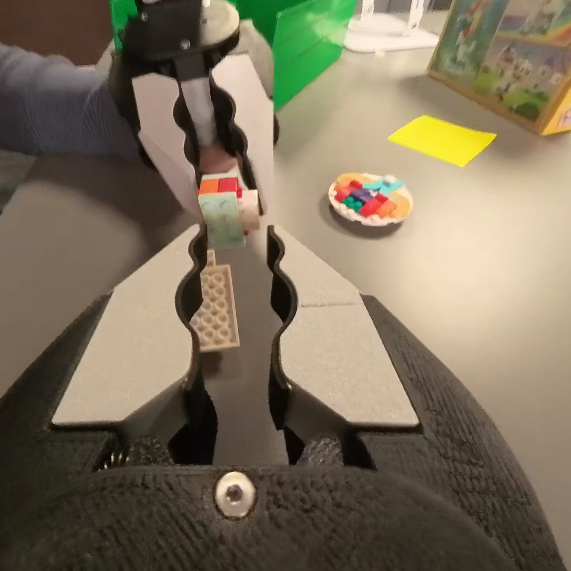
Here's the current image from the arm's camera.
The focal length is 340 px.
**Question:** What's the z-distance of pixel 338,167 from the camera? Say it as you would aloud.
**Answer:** Three hundred twenty-two millimetres.

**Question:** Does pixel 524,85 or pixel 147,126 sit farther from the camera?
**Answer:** Pixel 524,85.

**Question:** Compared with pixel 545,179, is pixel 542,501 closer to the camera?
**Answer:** Yes.

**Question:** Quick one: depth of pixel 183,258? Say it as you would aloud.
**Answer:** One hundred six millimetres.

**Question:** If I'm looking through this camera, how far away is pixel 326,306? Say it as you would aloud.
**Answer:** Ninety-four millimetres.

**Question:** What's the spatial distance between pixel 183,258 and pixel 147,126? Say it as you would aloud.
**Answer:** One hundred millimetres.

